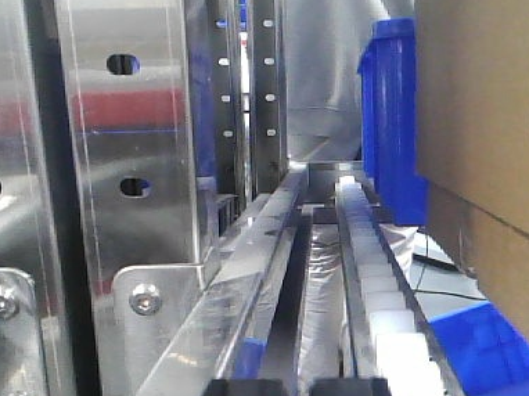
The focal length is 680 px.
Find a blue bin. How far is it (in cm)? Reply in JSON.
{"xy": [387, 69], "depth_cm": 61.2}
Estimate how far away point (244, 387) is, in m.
0.095
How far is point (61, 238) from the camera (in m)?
0.279
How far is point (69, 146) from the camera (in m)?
0.274
